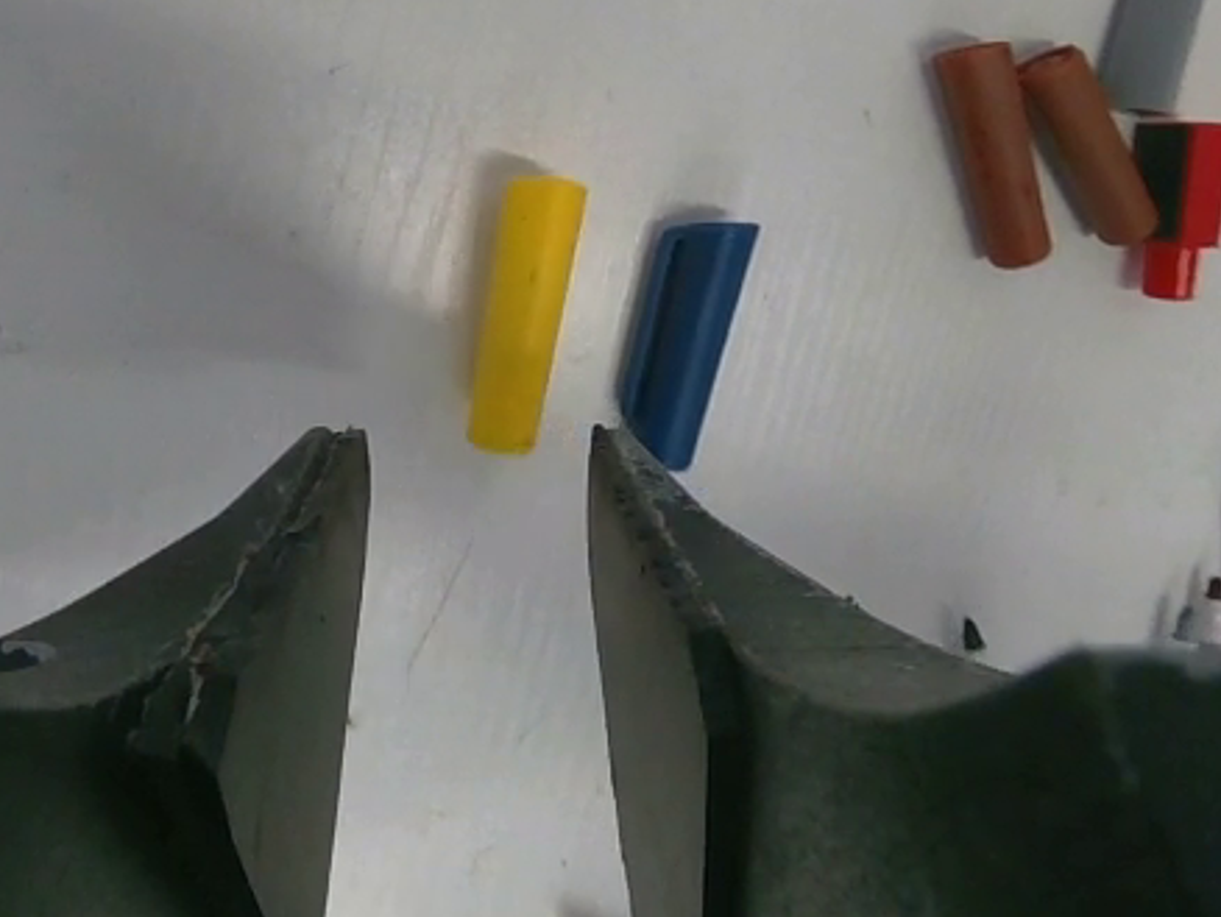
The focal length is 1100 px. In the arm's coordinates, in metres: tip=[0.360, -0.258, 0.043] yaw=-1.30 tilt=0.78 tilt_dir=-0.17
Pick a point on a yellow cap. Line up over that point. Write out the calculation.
Yellow cap: pixel (525, 310)
Spot straight below the gripper: (420, 410)
Offset right in the image ≈ 0.012 m
Offset up in the image ≈ 0.017 m
Image right, in the arm's axes = (cos(yaw), sin(yaw)) = (cos(-1.30), sin(-1.30)) = (0.267, -0.964)
Image up, in the arm's axes = (-sin(yaw), cos(yaw)) = (0.964, 0.267)
Move = offset right × image right + offset up × image up = 0.012 × (0.267, -0.964) + 0.017 × (0.964, 0.267) = (0.020, -0.007) m
Target = tip + move = (0.360, -0.258) + (0.020, -0.007) = (0.380, -0.265) m
Length of the move = √(0.020² + (-0.007)²) = 0.021 m
Already lined up (within 0.02 m)? 0.021 ≥ 0.02, so no
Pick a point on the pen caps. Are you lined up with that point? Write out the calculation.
Pen caps: pixel (1091, 146)
Spot straight below the gripper: (420, 410)
Offset right in the image ≈ 0.120 m
Offset up in the image ≈ 0.040 m
Image right, in the arm's axes = (cos(yaw), sin(yaw)) = (cos(-1.30), sin(-1.30)) = (0.267, -0.964)
Image up, in the arm's axes = (-sin(yaw), cos(yaw)) = (0.964, 0.267)
Move = offset right × image right + offset up × image up = 0.120 × (0.267, -0.964) + 0.040 × (0.964, 0.267) = (0.071, -0.105) m
Target = tip + move = (0.360, -0.258) + (0.071, -0.105) = (0.431, -0.363) m
Length of the move = √(0.071² + (-0.105)²) = 0.127 m
Lined up (within 0.02 m)? 0.127 ≥ 0.02, so no
